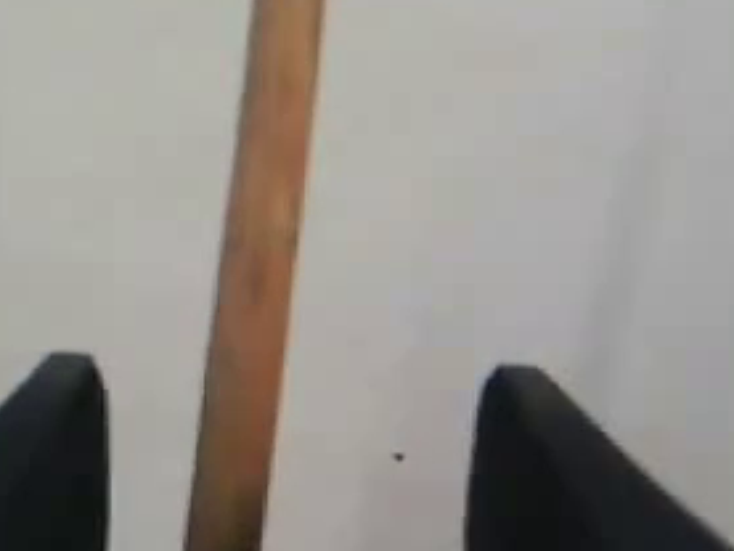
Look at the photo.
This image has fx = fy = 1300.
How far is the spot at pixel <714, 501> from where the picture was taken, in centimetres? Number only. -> 20.6
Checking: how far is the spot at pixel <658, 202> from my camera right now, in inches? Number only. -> 8.8
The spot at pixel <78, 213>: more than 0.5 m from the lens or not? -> No.
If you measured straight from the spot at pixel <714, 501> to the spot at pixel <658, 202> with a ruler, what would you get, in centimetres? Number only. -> 4.9
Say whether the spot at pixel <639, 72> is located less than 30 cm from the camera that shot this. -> Yes.
